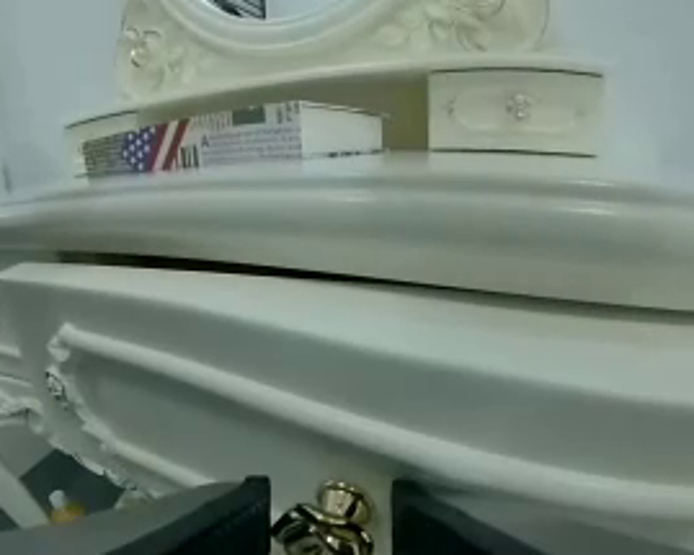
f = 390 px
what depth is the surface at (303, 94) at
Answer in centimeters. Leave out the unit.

40.2

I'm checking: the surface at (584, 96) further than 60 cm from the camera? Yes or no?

No

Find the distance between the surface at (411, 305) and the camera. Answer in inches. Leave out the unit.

4.4

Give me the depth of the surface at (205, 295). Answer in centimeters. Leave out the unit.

11.0

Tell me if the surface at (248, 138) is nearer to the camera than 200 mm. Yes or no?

No

